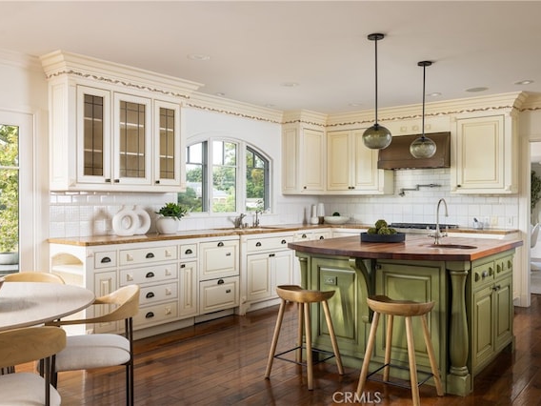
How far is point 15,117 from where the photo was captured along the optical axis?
14.5 ft

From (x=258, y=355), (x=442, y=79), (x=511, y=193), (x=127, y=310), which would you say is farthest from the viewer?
(x=511, y=193)

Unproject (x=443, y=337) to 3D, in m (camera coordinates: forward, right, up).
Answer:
(3.41, 1.18, -0.92)

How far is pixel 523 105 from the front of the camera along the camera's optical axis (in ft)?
20.3

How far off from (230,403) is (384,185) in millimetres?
4530

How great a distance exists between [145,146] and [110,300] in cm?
229

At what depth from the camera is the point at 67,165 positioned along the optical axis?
14.5 feet

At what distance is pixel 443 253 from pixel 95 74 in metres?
3.37

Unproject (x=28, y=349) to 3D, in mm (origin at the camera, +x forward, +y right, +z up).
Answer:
(2002, -970, -585)

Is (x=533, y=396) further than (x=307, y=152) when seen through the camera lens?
No

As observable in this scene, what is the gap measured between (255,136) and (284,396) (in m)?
4.23

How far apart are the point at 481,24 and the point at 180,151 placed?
313 cm

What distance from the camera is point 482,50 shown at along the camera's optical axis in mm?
4281

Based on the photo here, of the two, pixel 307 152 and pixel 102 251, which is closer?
pixel 102 251

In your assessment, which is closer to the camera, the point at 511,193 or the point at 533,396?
the point at 533,396

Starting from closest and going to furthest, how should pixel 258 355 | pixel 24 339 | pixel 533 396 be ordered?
1. pixel 24 339
2. pixel 533 396
3. pixel 258 355

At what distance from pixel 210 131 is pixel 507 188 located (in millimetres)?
3653

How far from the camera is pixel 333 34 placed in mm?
3863

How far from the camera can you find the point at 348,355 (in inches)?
151

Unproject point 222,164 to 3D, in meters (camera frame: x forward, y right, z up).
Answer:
(6.51, -0.63, 0.50)

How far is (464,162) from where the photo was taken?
6305mm

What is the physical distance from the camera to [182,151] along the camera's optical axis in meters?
5.40

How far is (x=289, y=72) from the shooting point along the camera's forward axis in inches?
197
